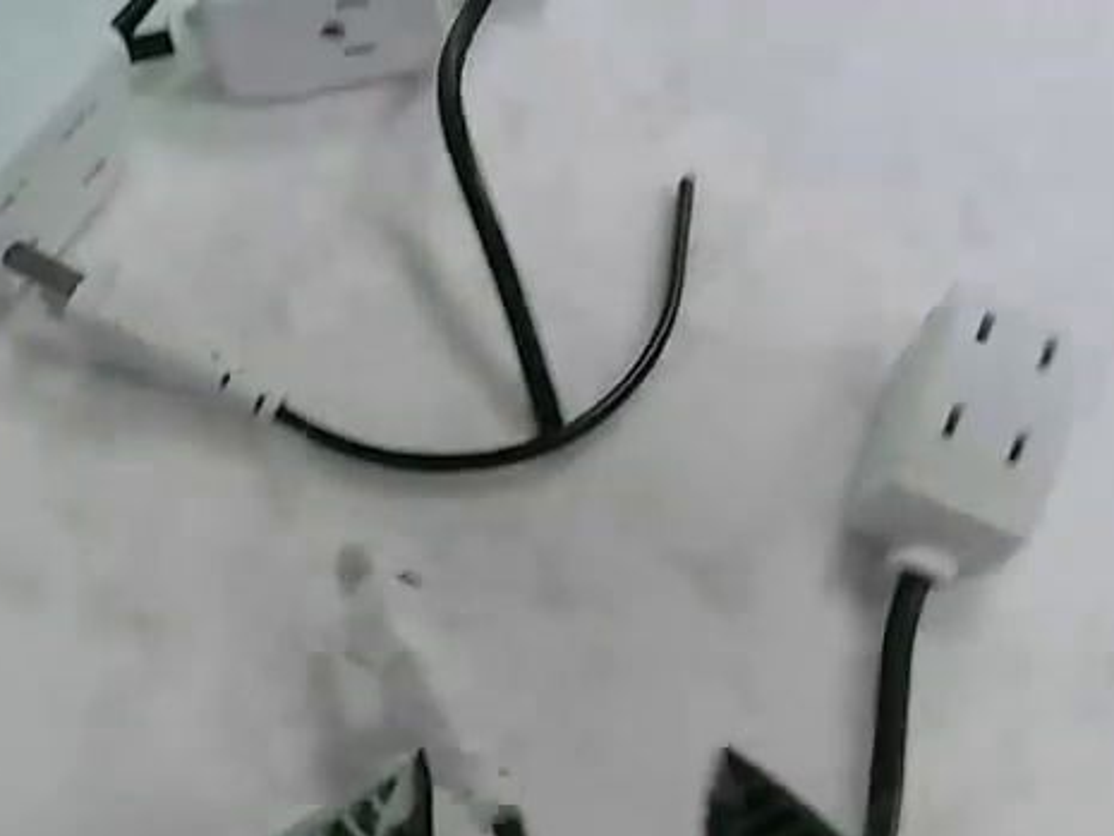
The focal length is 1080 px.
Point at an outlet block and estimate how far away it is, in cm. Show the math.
Position in the image: (964, 434)
Edges: (883, 401), (1061, 466)
Span in pixels = sqrt((1061 - 883)^2 + (466 - 401)^2) = 189 px
Actual span ≈ 3.2 cm
Depth = focal length * actual span / span in pixels = 1080 * 3.2 / 189 = 18.3 cm
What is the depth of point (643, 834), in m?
0.179
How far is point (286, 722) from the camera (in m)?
0.184
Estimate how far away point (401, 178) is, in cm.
23.2
